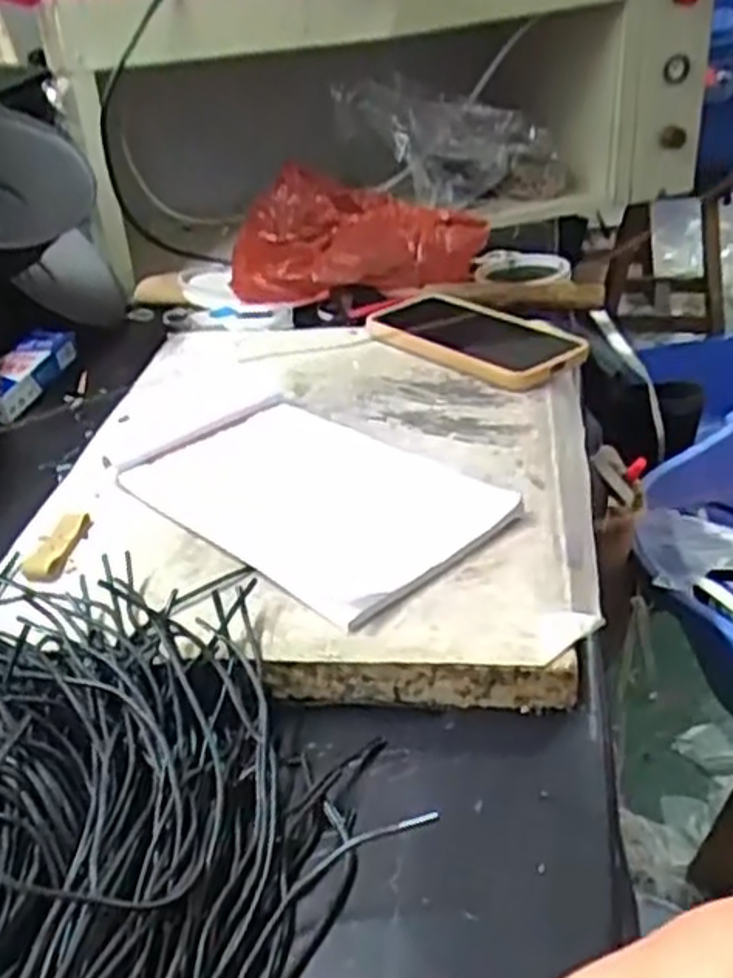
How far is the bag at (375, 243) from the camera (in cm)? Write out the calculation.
Endpoints: (245, 220), (465, 281)
Real size ≈ 22.4 cm
Size in the image = sqrt((465 - 245)^2 + (281 - 220)^2) = 228 px
Focal length ≈ 950 px
Distance = focal length * real size / size in the image = 950 * 22.4 / 228 = 93.3 cm
